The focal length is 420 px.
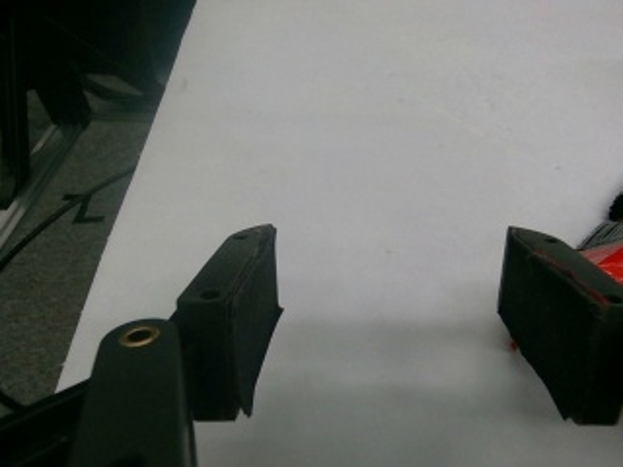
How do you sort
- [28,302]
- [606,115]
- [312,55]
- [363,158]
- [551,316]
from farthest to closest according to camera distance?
1. [28,302]
2. [312,55]
3. [606,115]
4. [363,158]
5. [551,316]

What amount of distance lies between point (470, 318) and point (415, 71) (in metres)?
0.157

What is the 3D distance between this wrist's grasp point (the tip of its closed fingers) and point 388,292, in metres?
0.029

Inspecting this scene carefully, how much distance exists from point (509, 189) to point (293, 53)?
147mm

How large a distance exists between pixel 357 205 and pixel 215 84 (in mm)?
111

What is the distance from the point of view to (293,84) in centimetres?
22.3

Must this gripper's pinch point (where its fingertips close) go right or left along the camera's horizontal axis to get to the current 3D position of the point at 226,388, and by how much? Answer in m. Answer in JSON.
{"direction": "left", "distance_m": 0.034}

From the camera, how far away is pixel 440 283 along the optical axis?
0.140 meters

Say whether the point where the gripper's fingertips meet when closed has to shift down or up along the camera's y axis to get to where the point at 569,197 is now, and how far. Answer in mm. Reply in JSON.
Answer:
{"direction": "up", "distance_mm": 23}

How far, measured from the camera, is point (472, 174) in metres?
0.176

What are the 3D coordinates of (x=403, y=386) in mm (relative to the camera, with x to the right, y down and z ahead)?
(26, 43, 117)

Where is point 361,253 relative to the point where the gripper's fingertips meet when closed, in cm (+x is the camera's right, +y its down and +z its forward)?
(-0.2, 0.0, 3.6)

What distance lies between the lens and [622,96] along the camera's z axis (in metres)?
0.217

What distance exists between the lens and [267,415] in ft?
0.371

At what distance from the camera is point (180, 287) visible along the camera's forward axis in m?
0.141

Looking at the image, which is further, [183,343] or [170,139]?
[170,139]

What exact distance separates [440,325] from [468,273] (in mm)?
24

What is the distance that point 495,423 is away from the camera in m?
0.109

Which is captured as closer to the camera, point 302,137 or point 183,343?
point 183,343

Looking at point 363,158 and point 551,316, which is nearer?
point 551,316

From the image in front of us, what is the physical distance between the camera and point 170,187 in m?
0.171

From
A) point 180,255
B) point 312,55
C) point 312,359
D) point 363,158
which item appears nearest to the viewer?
point 312,359

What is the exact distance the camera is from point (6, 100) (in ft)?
3.579

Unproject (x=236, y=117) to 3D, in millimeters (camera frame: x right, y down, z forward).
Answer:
(-35, -55, 203)

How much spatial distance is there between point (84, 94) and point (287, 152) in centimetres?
132.3

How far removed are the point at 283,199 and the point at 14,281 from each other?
1.042 meters

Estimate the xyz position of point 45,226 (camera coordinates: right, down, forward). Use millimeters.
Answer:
(-641, -17, 1081)
